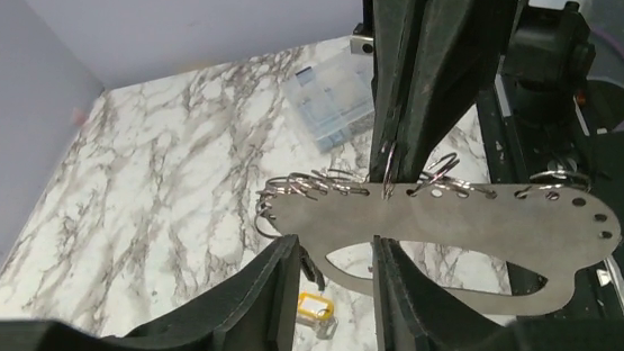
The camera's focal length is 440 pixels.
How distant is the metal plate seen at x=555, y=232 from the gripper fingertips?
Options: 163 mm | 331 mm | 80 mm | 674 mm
80 mm
